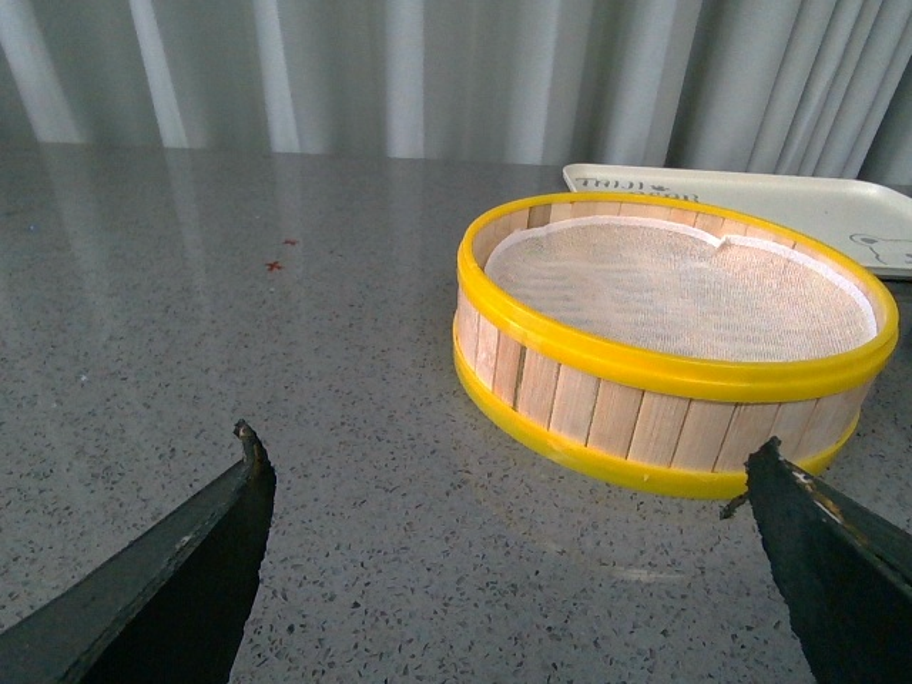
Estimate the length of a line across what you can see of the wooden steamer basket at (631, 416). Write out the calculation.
Real span ≈ 18.1 cm
Opposite edges: (458, 302), (868, 388)
Span in pixels = √((868 − 458)² + (388 − 302)²) = 419 px
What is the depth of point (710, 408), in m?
0.21
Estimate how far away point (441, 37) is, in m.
0.64
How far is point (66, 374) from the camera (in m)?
0.29
